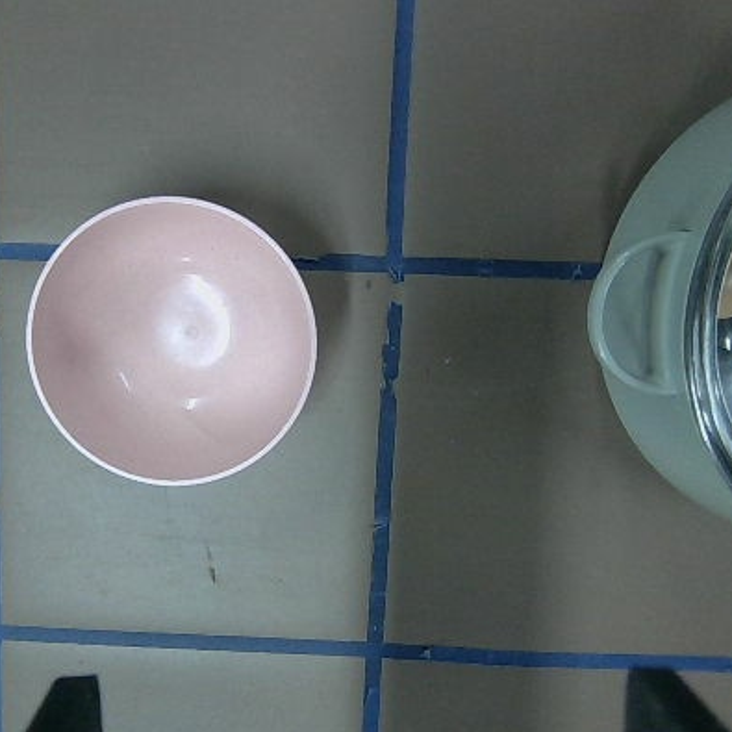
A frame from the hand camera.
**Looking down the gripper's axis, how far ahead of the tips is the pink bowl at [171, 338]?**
~13.6 in

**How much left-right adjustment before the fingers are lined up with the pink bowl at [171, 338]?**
left 3.2 in

